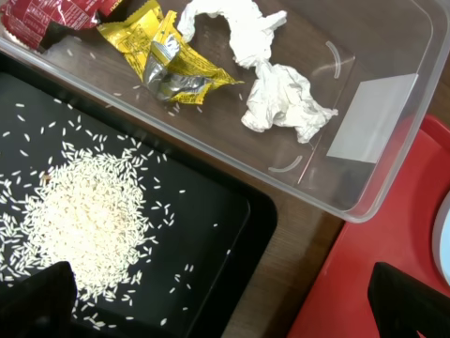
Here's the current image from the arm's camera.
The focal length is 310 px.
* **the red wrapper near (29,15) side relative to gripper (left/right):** left
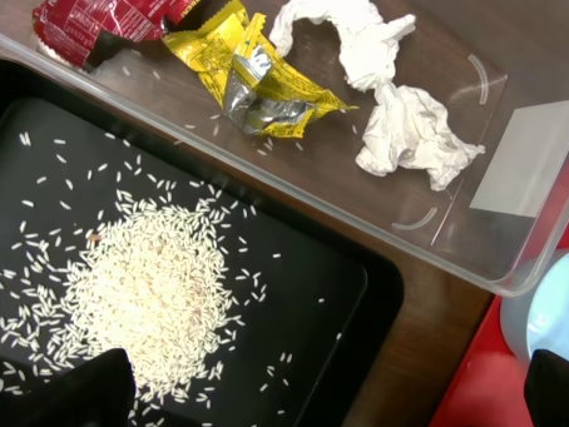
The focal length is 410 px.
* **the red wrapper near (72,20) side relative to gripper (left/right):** left
